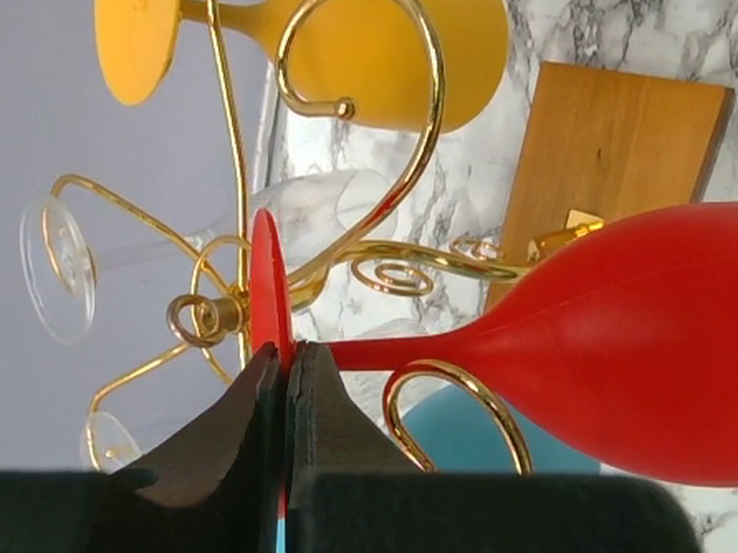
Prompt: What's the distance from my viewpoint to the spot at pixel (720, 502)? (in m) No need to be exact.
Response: Approx. 0.44 meters.

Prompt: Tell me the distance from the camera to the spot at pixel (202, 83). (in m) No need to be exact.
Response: Approx. 0.64 meters.

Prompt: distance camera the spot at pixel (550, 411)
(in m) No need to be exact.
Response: Approx. 0.16 meters.

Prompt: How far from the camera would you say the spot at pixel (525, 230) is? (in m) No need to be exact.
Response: Approx. 0.49 meters.

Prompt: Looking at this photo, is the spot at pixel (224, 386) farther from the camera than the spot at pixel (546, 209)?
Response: Yes.

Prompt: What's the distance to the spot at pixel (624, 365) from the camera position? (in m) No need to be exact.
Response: Approx. 0.15 meters.

